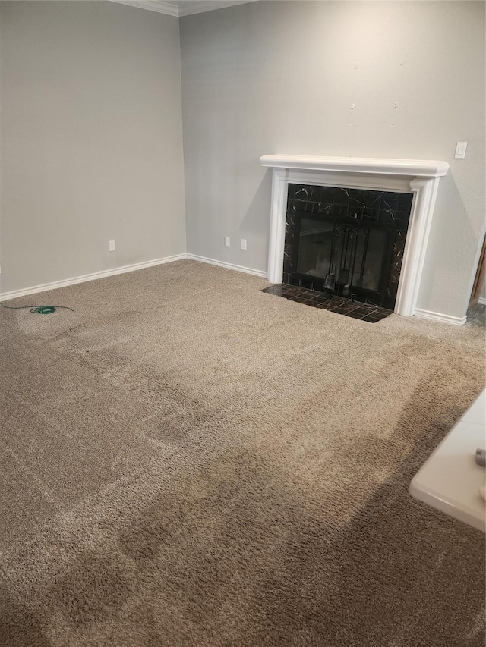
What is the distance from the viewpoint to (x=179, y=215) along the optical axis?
498cm

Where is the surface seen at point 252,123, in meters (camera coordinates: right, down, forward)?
(0.09, -1.90, 4.11)

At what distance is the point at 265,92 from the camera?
155 inches

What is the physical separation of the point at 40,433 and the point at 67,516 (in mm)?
584

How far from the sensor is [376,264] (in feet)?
12.2

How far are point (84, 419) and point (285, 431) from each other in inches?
39.8

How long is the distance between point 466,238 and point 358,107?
1.33 m

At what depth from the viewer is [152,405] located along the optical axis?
90.7 inches

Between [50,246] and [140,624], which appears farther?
[50,246]

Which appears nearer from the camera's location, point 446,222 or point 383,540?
point 383,540

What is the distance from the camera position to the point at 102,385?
2488 millimetres

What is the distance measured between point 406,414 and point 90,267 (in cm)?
330

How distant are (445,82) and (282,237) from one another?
1.77 meters

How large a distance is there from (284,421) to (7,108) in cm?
324

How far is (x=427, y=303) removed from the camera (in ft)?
11.5

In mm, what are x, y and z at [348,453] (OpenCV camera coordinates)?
(476, 588, 1970)

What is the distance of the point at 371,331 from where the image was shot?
128 inches

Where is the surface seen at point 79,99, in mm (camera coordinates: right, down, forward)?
(-1435, -1965, 3816)

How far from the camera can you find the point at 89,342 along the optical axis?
118 inches

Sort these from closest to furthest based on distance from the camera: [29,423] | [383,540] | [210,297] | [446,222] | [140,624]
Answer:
[140,624] < [383,540] < [29,423] < [446,222] < [210,297]

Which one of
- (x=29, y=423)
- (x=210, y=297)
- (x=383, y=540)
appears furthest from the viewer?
(x=210, y=297)

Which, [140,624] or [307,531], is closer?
[140,624]

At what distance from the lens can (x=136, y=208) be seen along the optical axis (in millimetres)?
4523
